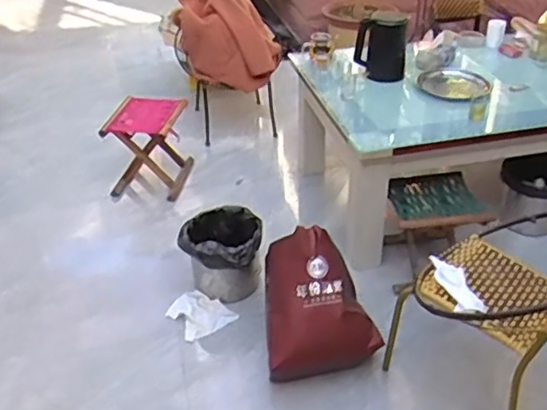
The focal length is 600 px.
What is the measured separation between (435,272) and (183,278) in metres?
0.948

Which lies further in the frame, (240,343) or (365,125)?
(365,125)

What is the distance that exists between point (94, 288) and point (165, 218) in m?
0.454

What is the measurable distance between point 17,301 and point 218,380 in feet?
2.620

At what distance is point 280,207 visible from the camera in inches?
106.38

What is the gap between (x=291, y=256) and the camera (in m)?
1.660

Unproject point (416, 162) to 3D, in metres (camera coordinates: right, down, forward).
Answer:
(0.460, -0.136, 1.883)

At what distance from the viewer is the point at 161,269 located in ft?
7.366

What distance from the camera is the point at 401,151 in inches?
70.74

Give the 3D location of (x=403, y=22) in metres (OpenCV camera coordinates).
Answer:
(0.468, -0.658, 2.090)

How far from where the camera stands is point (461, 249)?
1.614m

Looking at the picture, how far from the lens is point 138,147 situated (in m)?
2.453

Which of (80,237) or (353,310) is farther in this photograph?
(80,237)

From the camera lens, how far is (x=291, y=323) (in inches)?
62.85

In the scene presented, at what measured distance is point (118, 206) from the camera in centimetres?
246.7

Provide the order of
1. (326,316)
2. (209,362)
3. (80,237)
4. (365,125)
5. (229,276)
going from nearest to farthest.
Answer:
1. (326,316)
2. (209,362)
3. (229,276)
4. (365,125)
5. (80,237)

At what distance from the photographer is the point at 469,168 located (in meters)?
2.078

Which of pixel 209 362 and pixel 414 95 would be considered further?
pixel 414 95

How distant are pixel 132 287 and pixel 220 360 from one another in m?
0.538

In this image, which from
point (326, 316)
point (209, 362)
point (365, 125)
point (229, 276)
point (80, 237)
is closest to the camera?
point (326, 316)

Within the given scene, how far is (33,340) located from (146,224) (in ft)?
2.165

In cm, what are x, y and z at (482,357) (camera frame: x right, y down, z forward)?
(58.7, 42.6, 166.1)

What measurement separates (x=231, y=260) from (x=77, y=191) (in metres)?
1.012
